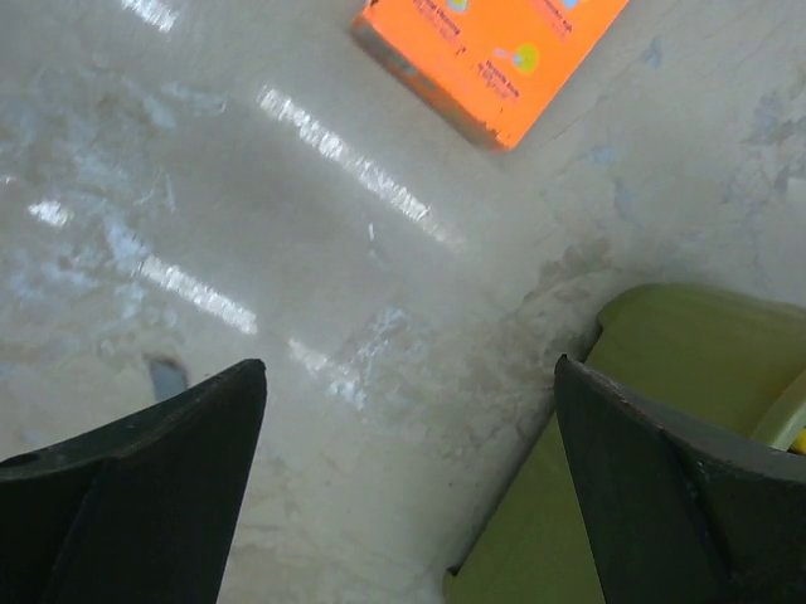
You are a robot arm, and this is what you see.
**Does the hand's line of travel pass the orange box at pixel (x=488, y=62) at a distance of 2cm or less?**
No.

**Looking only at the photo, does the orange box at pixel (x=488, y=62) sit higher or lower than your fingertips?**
Higher.

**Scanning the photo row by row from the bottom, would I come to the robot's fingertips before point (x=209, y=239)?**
Yes.

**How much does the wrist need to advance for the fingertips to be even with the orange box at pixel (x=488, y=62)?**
17.5cm.

